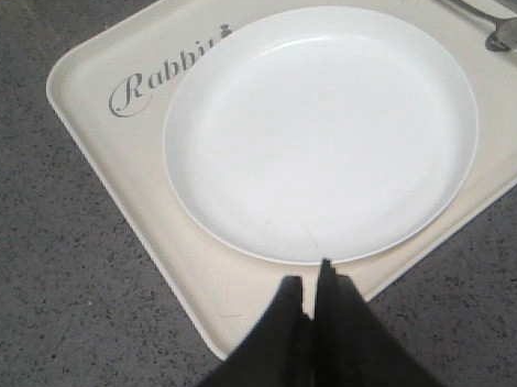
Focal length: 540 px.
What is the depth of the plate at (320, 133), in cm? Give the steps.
Actual size ≈ 18.3 cm
Opposite edges: (164, 135), (477, 135)
Size in the image = 477 - 164 = 313 px
Distance from the camera = focal length * actual size / size in the image = 540 * 18.3 / 313 = 31.6 cm
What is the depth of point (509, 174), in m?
0.305
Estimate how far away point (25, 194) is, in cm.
33.5
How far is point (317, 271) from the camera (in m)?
0.287
